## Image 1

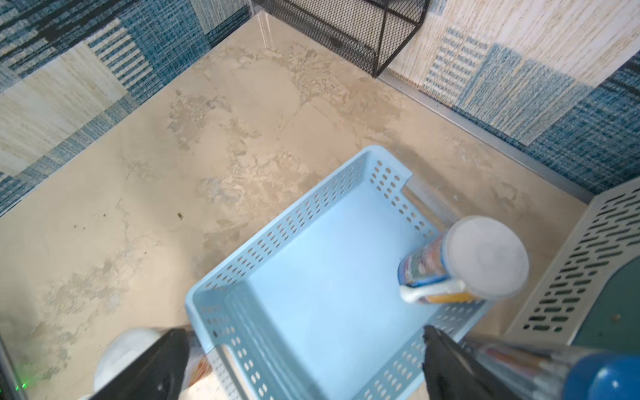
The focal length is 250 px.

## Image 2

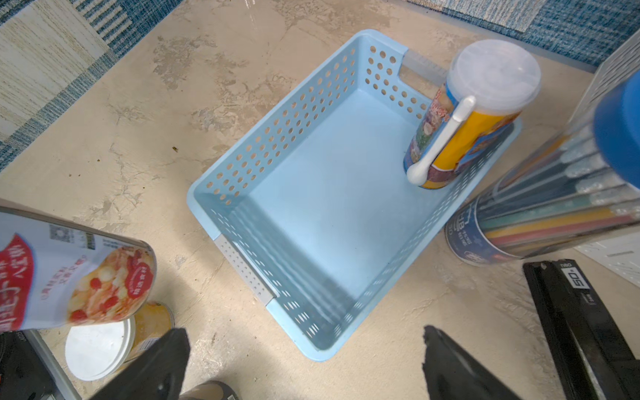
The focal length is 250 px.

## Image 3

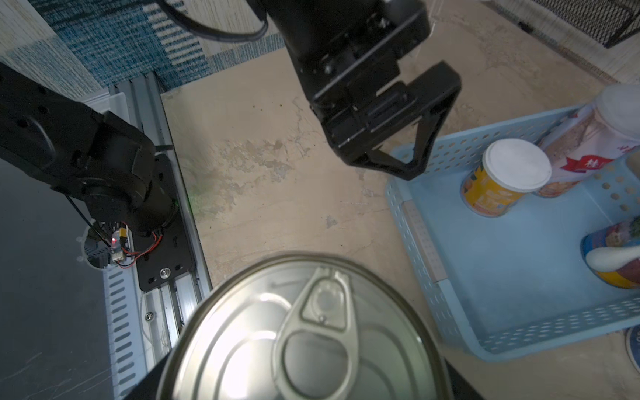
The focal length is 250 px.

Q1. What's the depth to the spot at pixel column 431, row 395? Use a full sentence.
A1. The image puts the spot at pixel column 431, row 395 at a depth of 64 mm.

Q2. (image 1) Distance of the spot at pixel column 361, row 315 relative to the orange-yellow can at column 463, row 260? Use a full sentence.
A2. As the crow flies, the orange-yellow can at column 463, row 260 to the spot at pixel column 361, row 315 is 168 mm.

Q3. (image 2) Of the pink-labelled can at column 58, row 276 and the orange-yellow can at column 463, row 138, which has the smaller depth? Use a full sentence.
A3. The nearer to the camera, of the pink-labelled can at column 58, row 276 and the orange-yellow can at column 463, row 138, is the pink-labelled can.

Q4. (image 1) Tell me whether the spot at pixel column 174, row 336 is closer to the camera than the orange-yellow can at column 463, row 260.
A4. yes

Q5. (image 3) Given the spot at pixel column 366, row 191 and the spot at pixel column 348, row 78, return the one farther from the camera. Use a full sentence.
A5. Ranking the spot at pixel column 366, row 191 and the spot at pixel column 348, row 78 by depth, the farther comes out as the spot at pixel column 366, row 191.

